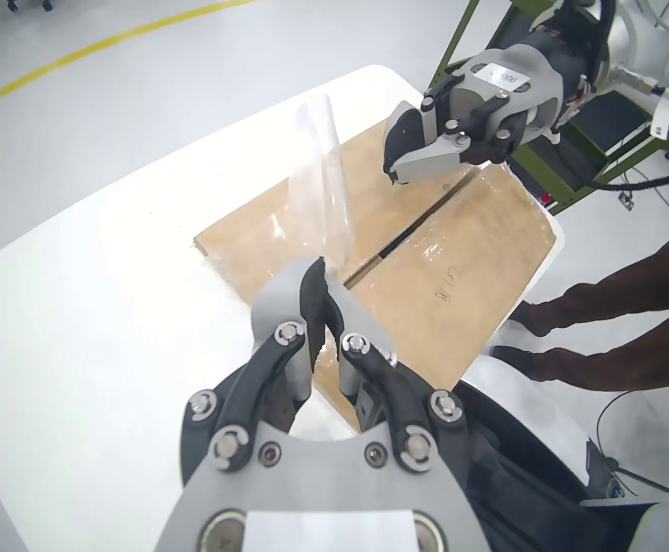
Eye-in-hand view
**As seen in the photo, which lies farther from the camera: point x=527, y=236 or point x=110, y=72?**
point x=110, y=72

**Of the two, point x=557, y=381 and point x=105, y=459, which one is farther back?**
point x=557, y=381

**What's the depth to point x=356, y=513?**
0.049 m

